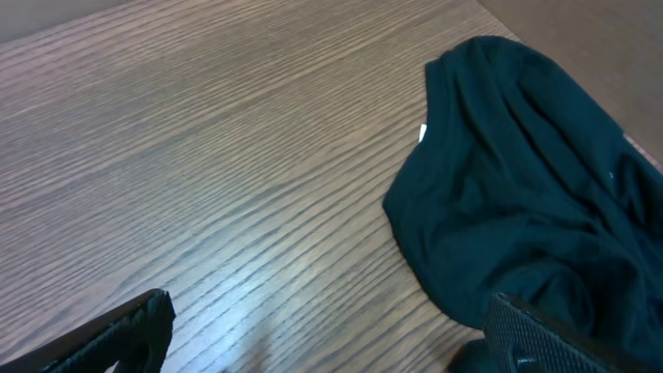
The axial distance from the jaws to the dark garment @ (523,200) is 17.4 centimetres.
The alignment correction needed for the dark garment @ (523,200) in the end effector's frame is 15.9 centimetres right and 5.4 centimetres down.
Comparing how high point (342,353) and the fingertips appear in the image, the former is lower.
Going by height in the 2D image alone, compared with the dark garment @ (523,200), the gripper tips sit lower.
